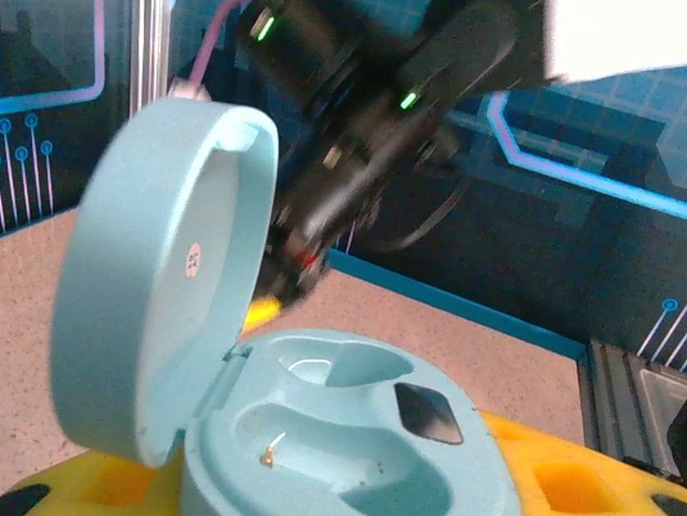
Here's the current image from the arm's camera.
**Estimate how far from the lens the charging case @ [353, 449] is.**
6.1 centimeters from the camera.

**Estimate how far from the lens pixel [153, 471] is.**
6.6 centimeters from the camera.

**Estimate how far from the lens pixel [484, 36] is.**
23.6 centimeters from the camera.

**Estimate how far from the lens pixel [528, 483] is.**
6.2 centimeters from the camera.

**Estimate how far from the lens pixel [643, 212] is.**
60.1 centimeters from the camera.

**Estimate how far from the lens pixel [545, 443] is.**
7.2 centimeters from the camera.

